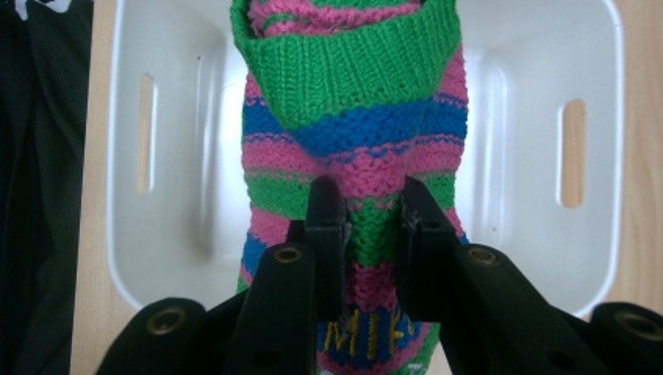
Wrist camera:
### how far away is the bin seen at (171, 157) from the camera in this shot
230 mm.

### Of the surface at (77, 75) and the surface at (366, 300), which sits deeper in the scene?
The surface at (77, 75).

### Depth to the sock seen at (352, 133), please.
89 mm.

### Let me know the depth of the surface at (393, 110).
90 mm.

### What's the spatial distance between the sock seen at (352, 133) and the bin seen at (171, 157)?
181 mm.

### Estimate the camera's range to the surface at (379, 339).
95 mm.

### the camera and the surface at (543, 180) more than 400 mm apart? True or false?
False.

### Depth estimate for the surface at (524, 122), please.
264 mm.

